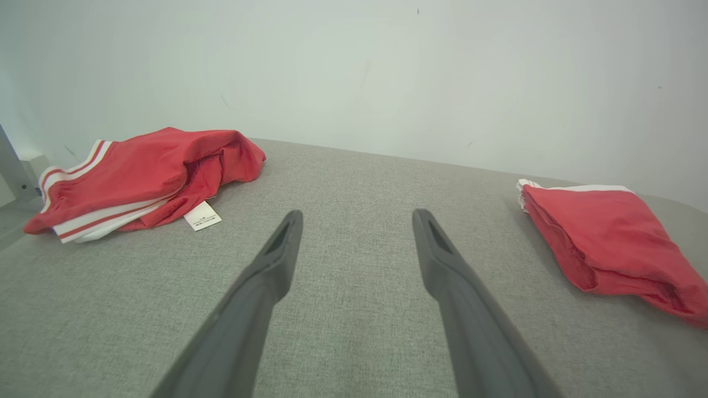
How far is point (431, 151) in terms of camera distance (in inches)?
25.77

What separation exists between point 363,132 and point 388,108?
0.079 metres

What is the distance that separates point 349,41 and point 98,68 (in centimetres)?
58.7

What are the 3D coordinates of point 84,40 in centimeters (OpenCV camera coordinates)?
(-60.4, -38.6, 55.7)

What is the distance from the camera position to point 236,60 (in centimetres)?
57.1

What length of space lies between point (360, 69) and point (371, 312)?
52.7 centimetres

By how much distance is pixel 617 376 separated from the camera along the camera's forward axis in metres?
0.190

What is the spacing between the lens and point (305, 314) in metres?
0.204

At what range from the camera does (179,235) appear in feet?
0.830

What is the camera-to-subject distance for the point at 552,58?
0.537 metres

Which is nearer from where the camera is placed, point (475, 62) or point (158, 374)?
point (158, 374)

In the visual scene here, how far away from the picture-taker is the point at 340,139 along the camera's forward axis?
650 millimetres

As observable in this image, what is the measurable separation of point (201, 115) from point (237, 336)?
2.355 feet

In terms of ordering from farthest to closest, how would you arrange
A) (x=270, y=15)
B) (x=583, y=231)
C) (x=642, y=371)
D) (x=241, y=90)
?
(x=241, y=90) > (x=270, y=15) > (x=583, y=231) > (x=642, y=371)

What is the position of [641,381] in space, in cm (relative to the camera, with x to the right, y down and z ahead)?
(22.1, 13.1, 18.9)

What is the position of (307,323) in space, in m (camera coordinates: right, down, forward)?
(-0.035, 0.084, 0.199)

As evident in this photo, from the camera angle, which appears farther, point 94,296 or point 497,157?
point 497,157

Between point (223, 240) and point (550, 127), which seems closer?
point (223, 240)

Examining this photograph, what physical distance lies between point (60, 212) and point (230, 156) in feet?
0.511

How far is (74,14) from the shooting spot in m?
0.530

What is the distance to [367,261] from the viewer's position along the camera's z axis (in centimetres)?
24.7

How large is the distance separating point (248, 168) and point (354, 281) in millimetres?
201

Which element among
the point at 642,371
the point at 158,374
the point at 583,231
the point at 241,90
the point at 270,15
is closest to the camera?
the point at 158,374
